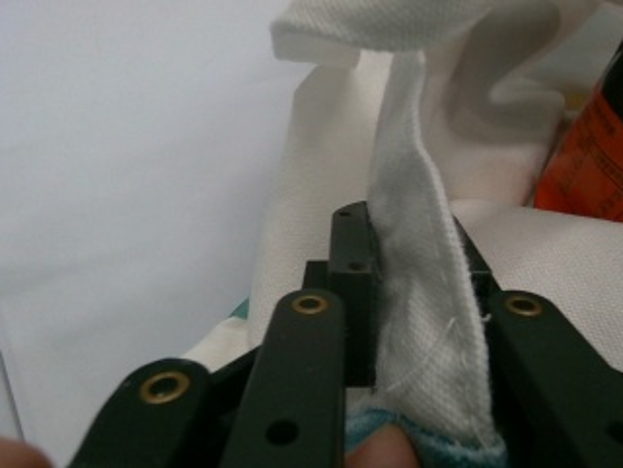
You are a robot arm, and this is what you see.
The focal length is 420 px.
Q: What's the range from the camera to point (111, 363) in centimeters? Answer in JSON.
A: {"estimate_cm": 15.3}
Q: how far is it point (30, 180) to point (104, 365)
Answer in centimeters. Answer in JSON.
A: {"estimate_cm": 9.3}
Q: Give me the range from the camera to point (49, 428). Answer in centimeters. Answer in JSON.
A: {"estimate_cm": 14.2}
